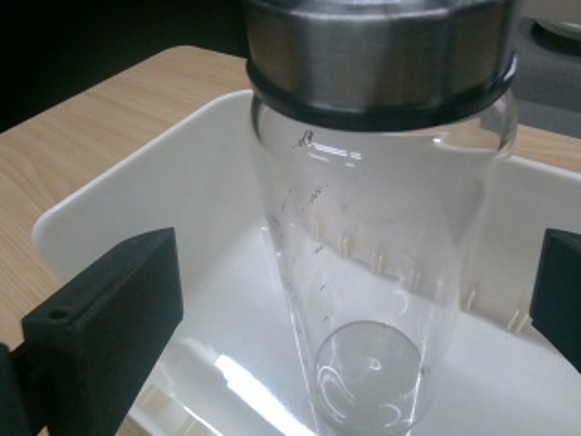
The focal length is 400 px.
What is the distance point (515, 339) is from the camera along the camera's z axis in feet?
0.61

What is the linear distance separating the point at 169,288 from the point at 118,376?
23mm

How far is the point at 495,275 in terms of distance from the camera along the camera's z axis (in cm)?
18.1

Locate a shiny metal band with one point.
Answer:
[382,54]

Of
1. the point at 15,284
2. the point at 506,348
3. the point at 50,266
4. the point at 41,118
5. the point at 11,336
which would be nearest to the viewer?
the point at 50,266

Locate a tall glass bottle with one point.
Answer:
(372, 273)

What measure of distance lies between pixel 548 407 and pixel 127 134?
367 millimetres

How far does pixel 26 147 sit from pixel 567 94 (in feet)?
5.38

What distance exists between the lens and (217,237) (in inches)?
9.28

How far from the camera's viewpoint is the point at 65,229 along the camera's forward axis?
160 millimetres

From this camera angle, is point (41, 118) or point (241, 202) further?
point (41, 118)

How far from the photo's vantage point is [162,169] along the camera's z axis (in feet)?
0.62

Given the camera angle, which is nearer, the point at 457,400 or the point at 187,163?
the point at 457,400

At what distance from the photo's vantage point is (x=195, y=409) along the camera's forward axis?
18.7 centimetres

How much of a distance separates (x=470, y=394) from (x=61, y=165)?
0.35 meters

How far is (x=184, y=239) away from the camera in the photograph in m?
0.21

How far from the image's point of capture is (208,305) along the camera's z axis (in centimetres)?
22.5

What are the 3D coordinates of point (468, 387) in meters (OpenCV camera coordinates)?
(0.081, 0.077, 0.175)

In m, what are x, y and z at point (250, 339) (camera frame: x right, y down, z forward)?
(-0.020, 0.063, 0.208)

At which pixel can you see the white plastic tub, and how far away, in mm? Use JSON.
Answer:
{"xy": [116, 191], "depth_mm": 173}
